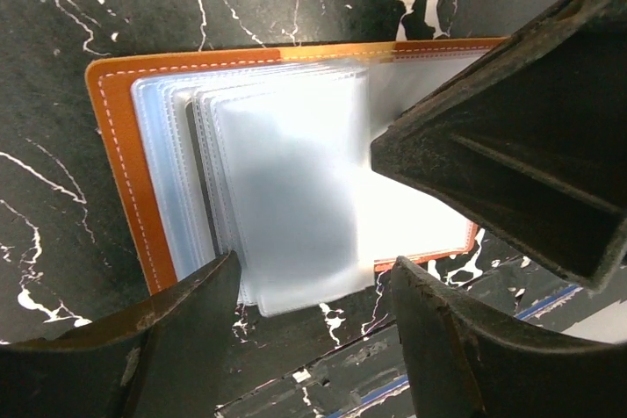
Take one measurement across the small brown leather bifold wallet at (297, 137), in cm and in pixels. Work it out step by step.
Physical span ≈ 10.6 cm
Endpoints: (293, 47), (306, 305)
Span in pixels = √((306 − 293)² + (305 − 47)²) = 258 px
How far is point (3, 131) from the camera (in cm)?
11.1
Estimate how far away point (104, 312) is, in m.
0.15
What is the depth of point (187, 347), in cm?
9.3
